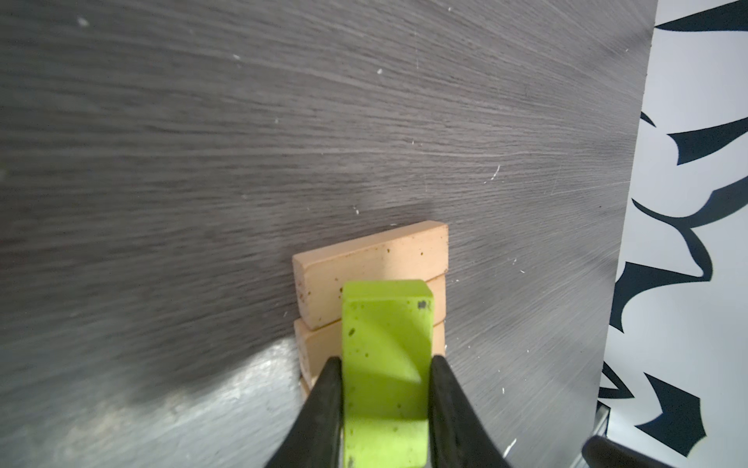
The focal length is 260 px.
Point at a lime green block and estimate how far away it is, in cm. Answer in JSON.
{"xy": [388, 309], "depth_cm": 7.8}
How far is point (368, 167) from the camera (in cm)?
11.7
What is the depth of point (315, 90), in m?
0.099
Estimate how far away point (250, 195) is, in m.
0.091
